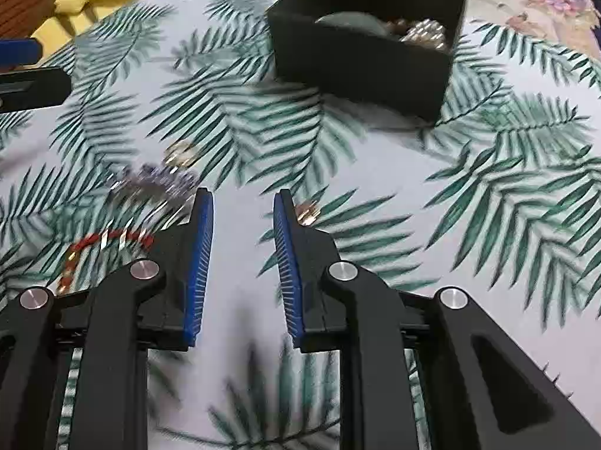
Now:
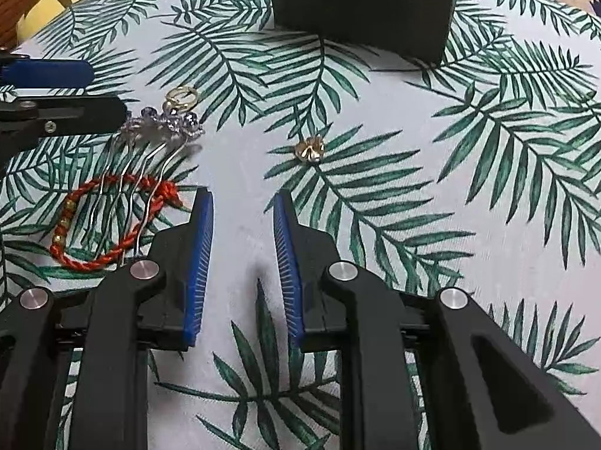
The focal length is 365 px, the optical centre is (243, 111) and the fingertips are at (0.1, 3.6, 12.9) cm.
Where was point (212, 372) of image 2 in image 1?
[206, 420]
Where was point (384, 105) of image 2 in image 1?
[379, 167]
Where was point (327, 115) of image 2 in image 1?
[323, 178]
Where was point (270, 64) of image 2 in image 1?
[269, 120]
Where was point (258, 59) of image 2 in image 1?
[257, 114]
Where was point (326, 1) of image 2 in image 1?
[326, 58]
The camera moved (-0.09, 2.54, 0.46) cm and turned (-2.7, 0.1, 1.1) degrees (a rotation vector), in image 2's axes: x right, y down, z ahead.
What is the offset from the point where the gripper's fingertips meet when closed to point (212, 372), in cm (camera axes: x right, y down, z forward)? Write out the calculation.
Match in image 1: (206, 420)
Lens distortion: too large to triangulate
Depth: about 11.4 cm
Right of the camera: about -1.2 cm
Down from the camera: about 10.1 cm
Offset = (right, down, depth) - fingertips = (-1.2, 10.1, 11.4) - (0.1, 3.6, 12.9) = (-1.3, 6.5, -1.5) cm
If I closed now, would that point be between the fingertips? no
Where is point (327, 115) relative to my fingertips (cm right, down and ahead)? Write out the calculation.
Match in image 1: (323, 178)
Lens distortion: small
With the camera's turn undone = (323, 178) rotated by (2.7, -0.1, -1.1) degrees = (323, 159)
Parallax in y = 159 - 115 = 44 px
Pixels from centre = 159 - 111 = 48 px
Depth = (focal length * move down - pixels from centre * move ahead) / parallax = (365 * 2.54 - 48 * 0.46) / 44 = (927.1 - 22.08) / 44 = 905.02 / 44 = 20.6 cm
Right of the camera = (x - centre x) * depth / focal length = (327 - 243) * 20.6 / 365 = 4.7 cm
Down from the camera = (y - centre y) * depth / focal length = (115 - 111) * 20.6 / 365 = 0.2 cm
Offset = (right, down, depth) - fingertips = (4.7, 0.2, 20.6) - (0.1, 3.6, 12.9) = (4.6, -3.4, 7.7) cm
If I closed now, would that point be between the fingertips? no
